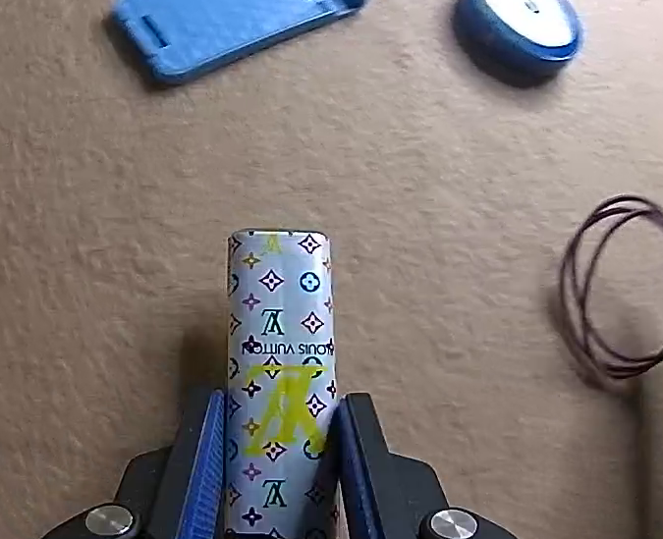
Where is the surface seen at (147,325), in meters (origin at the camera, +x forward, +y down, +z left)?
(0.139, 0.014, 0.043)

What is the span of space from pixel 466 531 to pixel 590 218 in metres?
0.141

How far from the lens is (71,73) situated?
0.154m

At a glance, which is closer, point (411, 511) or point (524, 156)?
point (411, 511)

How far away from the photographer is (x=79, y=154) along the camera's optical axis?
147 millimetres

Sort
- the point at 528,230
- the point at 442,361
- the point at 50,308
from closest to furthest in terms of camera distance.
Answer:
1. the point at 50,308
2. the point at 442,361
3. the point at 528,230

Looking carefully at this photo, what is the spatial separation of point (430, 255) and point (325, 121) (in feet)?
0.162

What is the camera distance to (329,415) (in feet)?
0.398

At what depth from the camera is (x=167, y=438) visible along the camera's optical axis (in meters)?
0.131

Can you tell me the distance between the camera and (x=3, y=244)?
0.134m

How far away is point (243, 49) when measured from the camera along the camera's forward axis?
0.553 feet

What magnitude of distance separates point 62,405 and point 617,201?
18.8 cm

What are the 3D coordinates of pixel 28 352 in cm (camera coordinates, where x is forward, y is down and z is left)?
(12.8, 2.0, 7.0)

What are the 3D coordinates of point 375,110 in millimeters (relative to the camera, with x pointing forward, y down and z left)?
(180, -48, -14)

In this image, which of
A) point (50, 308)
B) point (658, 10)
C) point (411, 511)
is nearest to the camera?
point (411, 511)

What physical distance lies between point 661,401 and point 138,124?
0.605ft

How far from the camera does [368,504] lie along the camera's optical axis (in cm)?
9.1

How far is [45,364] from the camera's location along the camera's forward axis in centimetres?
12.8

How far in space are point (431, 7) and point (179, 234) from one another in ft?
0.419

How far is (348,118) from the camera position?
175mm

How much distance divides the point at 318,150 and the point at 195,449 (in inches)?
3.85

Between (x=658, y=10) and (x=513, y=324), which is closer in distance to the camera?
(x=513, y=324)

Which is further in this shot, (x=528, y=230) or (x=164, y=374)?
(x=528, y=230)
